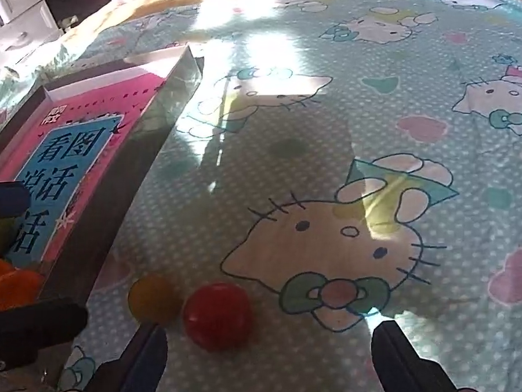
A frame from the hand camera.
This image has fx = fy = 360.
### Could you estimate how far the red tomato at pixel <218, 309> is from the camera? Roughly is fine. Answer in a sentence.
The depth is 15 cm.

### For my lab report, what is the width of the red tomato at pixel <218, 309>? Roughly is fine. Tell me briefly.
Close to 3 cm.

